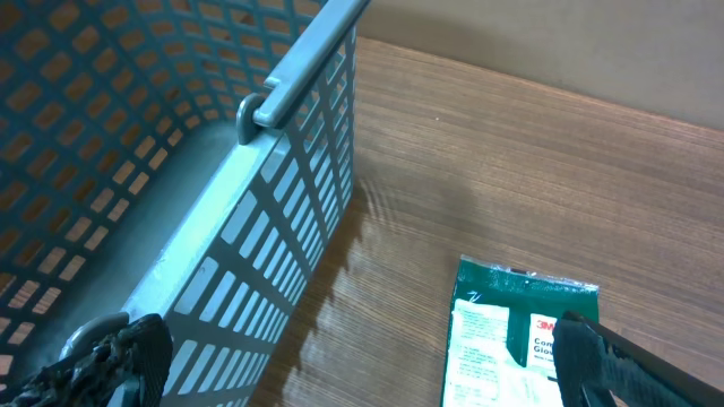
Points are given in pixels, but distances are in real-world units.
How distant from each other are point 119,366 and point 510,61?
0.548 m

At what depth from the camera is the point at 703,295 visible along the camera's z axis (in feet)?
1.170

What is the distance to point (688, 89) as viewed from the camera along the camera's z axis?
0.424 m

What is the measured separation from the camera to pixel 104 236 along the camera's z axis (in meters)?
0.407

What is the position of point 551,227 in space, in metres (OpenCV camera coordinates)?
(0.208, 0.026, 0.405)

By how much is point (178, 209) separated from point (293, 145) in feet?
0.946

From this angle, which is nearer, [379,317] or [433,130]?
[379,317]

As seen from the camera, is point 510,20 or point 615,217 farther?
point 510,20

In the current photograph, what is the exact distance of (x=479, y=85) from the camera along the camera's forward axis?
51.1cm

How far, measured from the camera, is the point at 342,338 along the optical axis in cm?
37.4

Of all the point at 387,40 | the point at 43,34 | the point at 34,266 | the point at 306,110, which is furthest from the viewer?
the point at 387,40

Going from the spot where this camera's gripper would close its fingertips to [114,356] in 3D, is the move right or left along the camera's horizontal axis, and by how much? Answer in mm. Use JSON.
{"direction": "left", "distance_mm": 49}

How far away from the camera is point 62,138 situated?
0.328m

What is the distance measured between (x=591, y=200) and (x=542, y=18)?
0.222m

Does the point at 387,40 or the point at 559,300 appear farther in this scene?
the point at 387,40

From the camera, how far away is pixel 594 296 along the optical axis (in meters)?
0.366

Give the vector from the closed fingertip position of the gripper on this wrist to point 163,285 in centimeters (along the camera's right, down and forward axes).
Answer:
(-6.9, -0.5, 3.3)

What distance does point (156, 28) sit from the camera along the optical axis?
354 millimetres

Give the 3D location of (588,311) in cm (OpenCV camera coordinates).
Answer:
(22.2, 10.5, 35.9)

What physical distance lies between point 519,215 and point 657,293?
0.149m

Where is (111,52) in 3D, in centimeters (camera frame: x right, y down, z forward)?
(-23.5, -14.2, 33.9)

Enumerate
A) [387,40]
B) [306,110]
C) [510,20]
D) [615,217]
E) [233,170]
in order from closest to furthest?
[233,170] → [306,110] → [615,217] → [510,20] → [387,40]

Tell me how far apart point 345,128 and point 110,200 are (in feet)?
0.957

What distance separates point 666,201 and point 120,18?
0.590 meters

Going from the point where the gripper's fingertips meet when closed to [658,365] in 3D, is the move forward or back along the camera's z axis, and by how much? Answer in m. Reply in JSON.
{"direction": "back", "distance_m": 0.028}

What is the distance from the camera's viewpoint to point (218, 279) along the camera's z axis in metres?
0.179

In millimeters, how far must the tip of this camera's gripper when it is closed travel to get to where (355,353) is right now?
294
